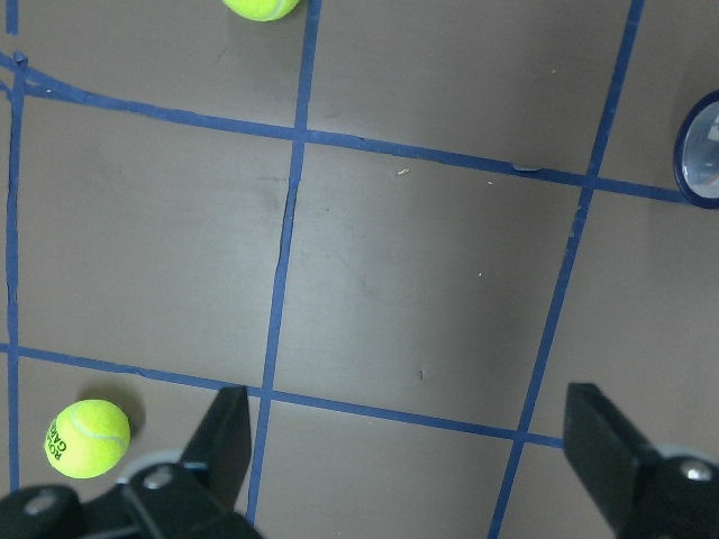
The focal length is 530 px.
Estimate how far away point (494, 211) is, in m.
0.44
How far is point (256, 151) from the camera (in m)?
0.43
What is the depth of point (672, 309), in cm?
45.2
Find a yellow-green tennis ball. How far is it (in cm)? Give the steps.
Location: (88, 437)
Edges: (61, 412), (114, 465)
Size in the image = sqrt((114 - 61)^2 + (465 - 412)^2) = 75 px
Physical size ≈ 6.5 cm
Distance from the camera = focal length * physical size / size in the image = 530 * 6.5 / 75 = 45.9 cm
